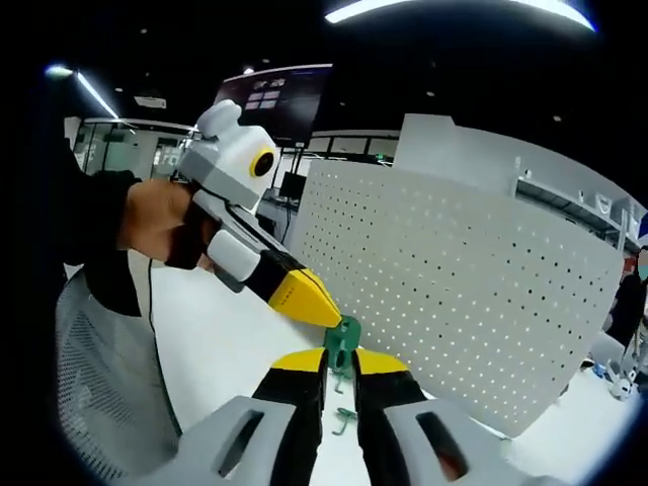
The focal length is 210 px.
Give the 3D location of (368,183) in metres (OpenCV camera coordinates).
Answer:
(0.067, -0.128, 0.413)

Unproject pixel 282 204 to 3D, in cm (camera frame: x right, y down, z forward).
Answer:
(-68.6, -58.5, 277.4)

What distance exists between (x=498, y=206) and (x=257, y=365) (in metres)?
0.456

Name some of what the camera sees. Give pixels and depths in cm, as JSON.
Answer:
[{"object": "green plastic hook assembly", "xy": [345, 344], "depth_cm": 13.2}, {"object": "white perforated mounting plate", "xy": [466, 294], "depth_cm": 27.8}, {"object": "white worktop", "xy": [223, 344], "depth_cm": 32.1}]

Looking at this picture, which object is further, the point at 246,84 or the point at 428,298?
the point at 246,84

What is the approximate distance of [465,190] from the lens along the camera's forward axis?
10.99 inches

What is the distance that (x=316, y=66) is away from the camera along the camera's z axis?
567mm

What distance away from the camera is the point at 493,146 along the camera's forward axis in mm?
1914

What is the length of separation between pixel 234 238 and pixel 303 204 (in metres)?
0.459

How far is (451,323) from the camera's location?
0.292 m

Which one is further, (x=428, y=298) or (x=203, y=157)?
(x=428, y=298)

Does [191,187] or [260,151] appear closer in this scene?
[191,187]

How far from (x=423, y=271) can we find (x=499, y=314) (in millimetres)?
148

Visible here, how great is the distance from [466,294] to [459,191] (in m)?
0.159

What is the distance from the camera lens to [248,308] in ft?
1.496

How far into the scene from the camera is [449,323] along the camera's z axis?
0.294 metres

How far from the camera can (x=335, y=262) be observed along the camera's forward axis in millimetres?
473

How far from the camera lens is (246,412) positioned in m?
0.045
